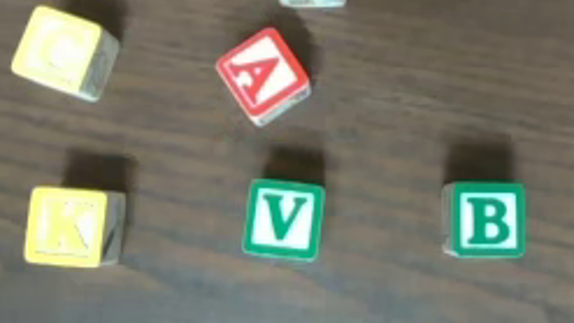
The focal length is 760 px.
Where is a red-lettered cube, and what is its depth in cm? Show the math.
Location: (261, 70)
Edge pixels: (243, 45), (286, 109)
Apparent size = sqrt((286 - 243)**2 + (109 - 45)**2) = 77 px
True size ~ 3.2 cm
Depth = focal length * true size / apparent size = 760 * 3.2 / 77 = 31.6 cm
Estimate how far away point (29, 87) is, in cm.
33.7
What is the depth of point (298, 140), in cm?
33.9
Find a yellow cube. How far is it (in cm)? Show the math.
Location: (66, 52)
Edge pixels: (54, 87), (79, 19)
Apparent size = sqrt((79 - 54)**2 + (87 - 19)**2) = 72 px
True size ~ 3.0 cm
Depth = focal length * true size / apparent size = 760 * 3.0 / 72 = 31.7 cm
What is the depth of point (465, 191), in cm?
31.0
